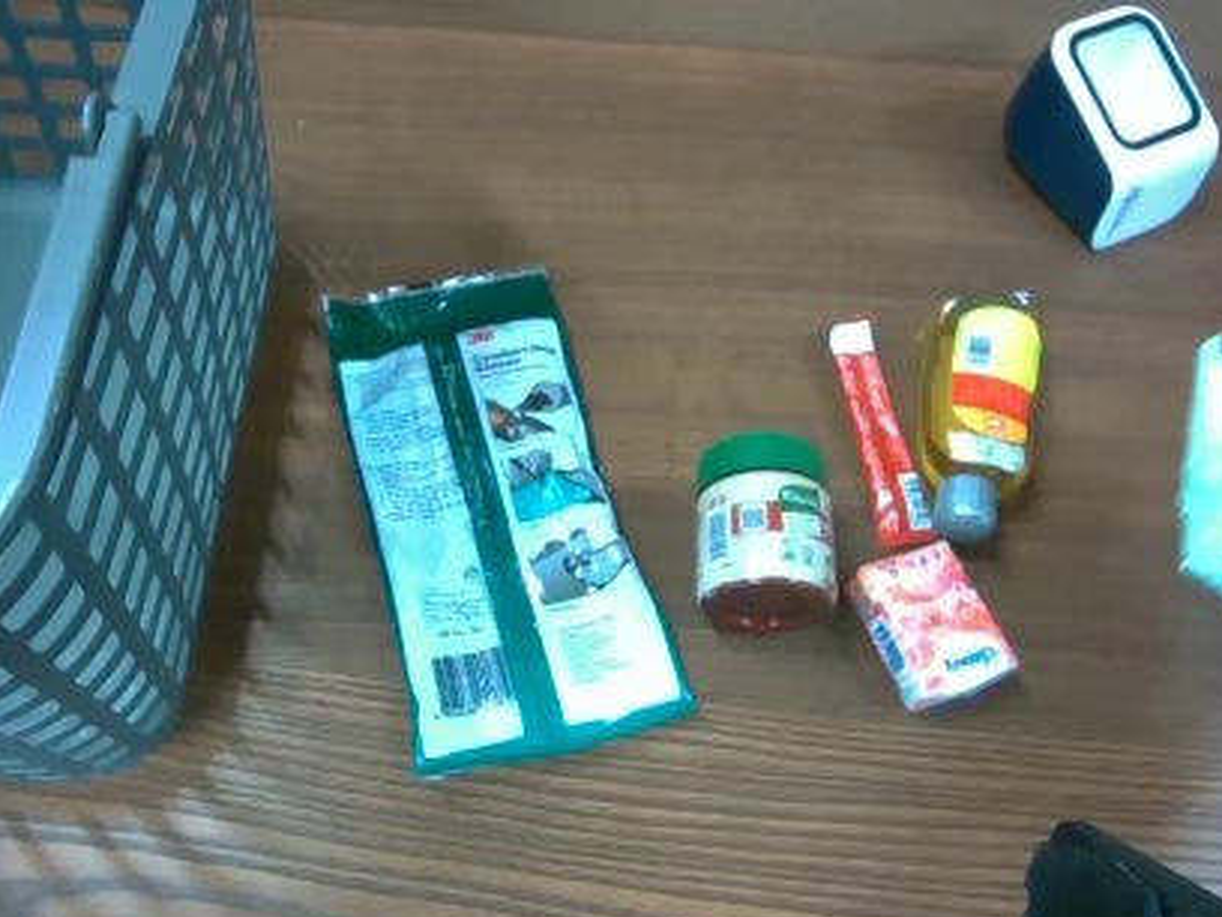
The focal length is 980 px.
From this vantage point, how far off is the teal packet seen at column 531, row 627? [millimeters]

About 487mm.

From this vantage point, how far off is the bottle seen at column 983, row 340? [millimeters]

About 542mm.

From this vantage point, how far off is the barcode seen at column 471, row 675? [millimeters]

About 475mm.

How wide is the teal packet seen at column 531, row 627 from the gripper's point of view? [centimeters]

Looks like 12.3cm.

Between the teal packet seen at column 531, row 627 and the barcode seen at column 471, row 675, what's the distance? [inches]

They're about 1.5in apart.

